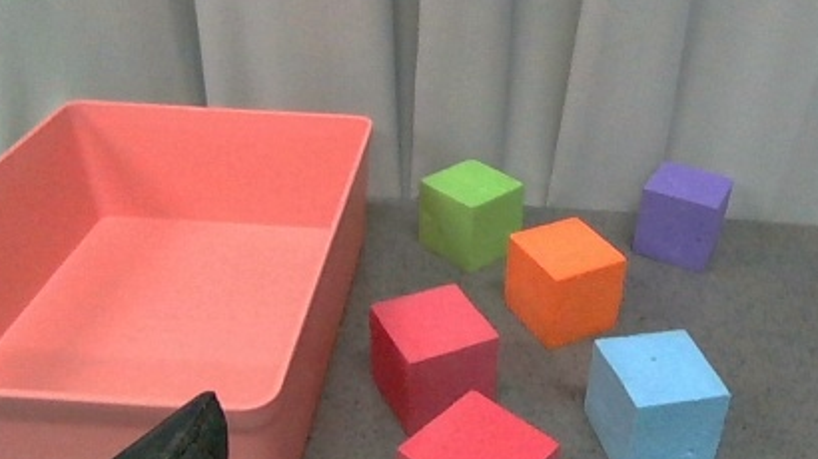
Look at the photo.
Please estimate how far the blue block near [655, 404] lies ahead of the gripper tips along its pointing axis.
0.26 meters

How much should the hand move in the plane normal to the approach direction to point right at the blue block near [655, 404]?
Right by 0.09 meters / down by 0.21 meters

